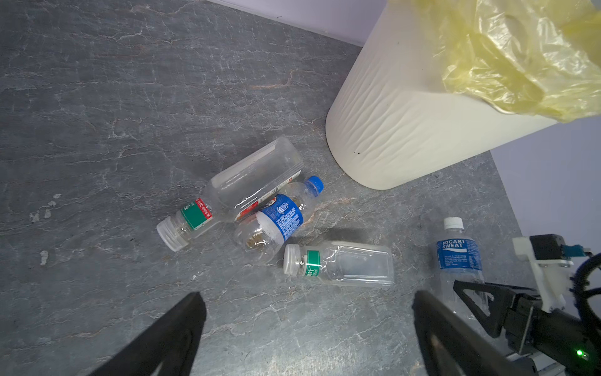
> Regardless of distance from the camera, which is larger, the red-green label near column 197, row 214 or the blue-capped bottle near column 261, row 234?
the blue-capped bottle
> With the red-green label near column 197, row 214 as the goal, is the required motion of the blue label near column 458, row 251 to the left or to the right in the image?
left
> In the camera view, which way is the blue label near column 458, row 251 from the blue-capped bottle: left or right?
right
